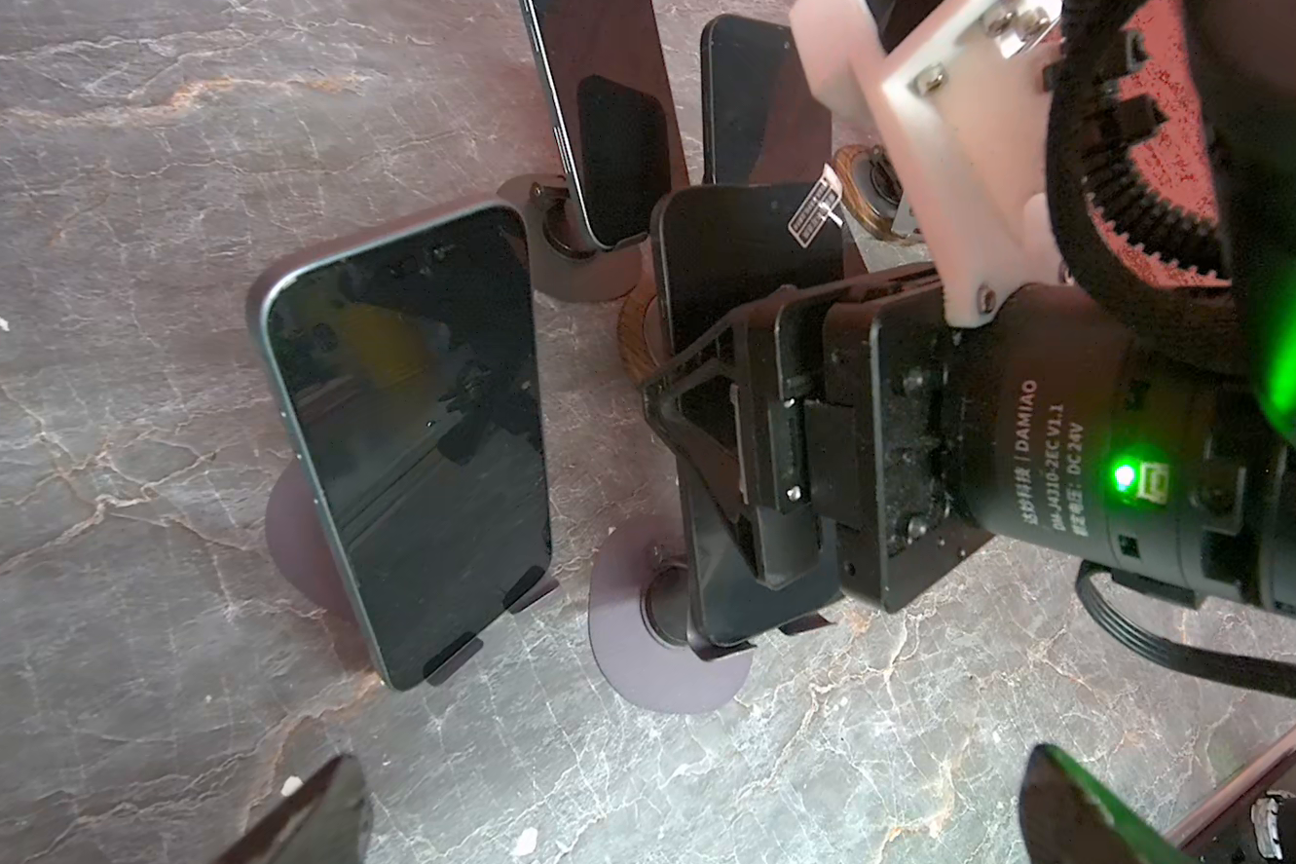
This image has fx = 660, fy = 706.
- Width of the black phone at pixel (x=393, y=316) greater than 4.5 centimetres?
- Yep
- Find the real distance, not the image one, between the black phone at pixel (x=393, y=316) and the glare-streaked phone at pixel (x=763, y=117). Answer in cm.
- 19.9 centimetres
